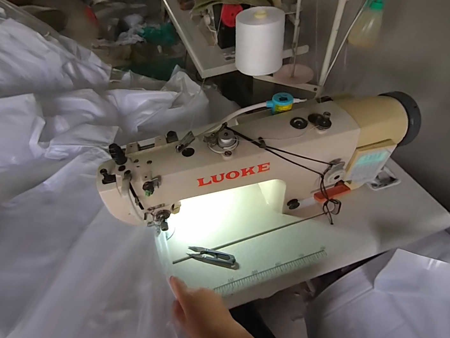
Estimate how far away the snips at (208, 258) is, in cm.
48.3
